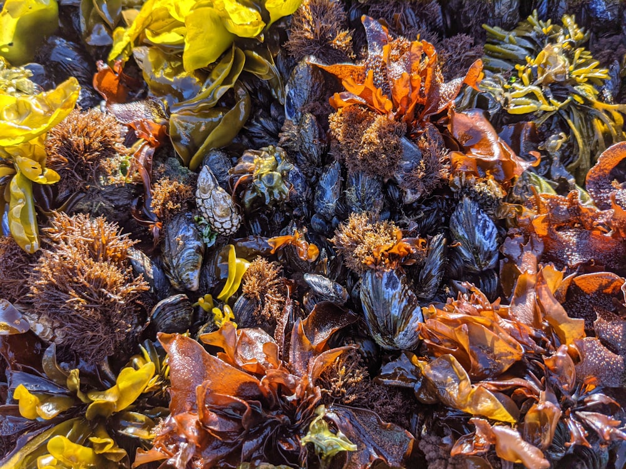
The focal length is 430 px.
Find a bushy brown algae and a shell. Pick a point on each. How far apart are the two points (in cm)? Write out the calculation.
Bushy brown algae: at (87, 289), depth: about 30.4 cm
Shell: at (183, 252), depth: about 34.2 cm
Difference in the image plane: about 6.1 cm
Depth difference = 34.2 - 30.4 = 3.8 cm
Straight-line distance = sqrt(difference in the image plane^2 + depth difference^2) = sqrt(6.1^2 + 3.8^2) = 7.2 cm
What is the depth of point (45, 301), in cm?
30.1
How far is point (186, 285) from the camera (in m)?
0.347
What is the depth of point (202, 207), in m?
0.345
